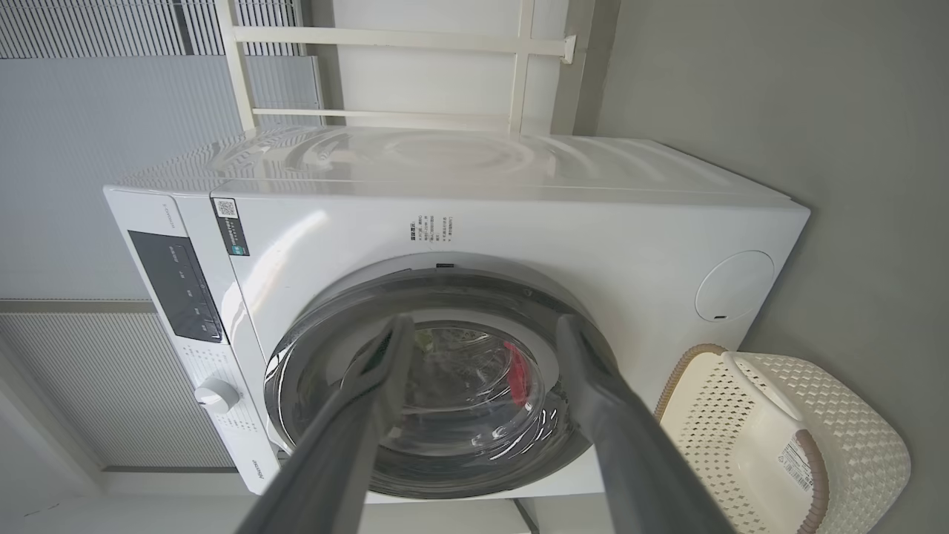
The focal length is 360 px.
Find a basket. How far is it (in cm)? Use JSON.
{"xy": [762, 468], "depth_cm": 49.2}
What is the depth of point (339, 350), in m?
0.428
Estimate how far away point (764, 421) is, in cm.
48.9
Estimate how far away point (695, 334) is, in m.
0.495
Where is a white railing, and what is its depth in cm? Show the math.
Location: (519, 45)
Edge pixels: (228, 66), (526, 66)
Size in the image = 526 − 228 = 298 px
Actual size ≈ 77.9 cm
Depth = focal length × actual size ÷ size in the image = 360 × 77.9 ÷ 298 = 94.1 cm
